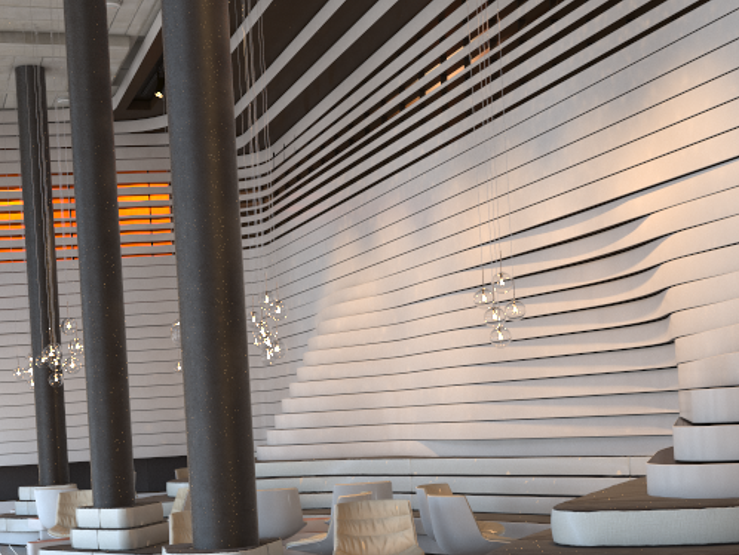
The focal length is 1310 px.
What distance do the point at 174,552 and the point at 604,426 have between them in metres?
5.25

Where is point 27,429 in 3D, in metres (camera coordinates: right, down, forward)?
(-5.15, 2.28, 19.44)

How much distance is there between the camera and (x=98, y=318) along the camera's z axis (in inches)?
447

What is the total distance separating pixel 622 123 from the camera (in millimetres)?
9721

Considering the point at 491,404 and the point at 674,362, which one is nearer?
the point at 674,362

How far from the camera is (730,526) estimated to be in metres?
5.76

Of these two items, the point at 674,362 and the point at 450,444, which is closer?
the point at 674,362

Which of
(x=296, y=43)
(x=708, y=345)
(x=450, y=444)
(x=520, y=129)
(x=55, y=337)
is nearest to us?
(x=708, y=345)

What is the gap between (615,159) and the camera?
32.2 feet

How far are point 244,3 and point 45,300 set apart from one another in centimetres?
489

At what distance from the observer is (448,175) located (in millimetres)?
12785

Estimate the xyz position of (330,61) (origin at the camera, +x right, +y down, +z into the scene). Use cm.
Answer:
(-45, -245, 1532)

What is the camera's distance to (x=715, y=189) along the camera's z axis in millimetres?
8650

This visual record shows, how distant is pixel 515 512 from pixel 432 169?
3503mm

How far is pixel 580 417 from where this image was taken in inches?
450

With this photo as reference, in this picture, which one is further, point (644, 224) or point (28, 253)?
point (28, 253)

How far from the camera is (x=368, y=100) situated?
15252mm

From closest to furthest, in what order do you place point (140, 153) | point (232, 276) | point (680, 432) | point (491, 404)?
point (680, 432) < point (232, 276) < point (491, 404) < point (140, 153)

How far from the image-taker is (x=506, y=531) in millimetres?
11475

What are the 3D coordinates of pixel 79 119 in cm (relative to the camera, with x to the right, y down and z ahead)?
(-252, -136, 1153)

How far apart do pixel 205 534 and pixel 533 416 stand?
535cm

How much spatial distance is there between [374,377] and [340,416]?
62 cm

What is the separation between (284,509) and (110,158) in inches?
137
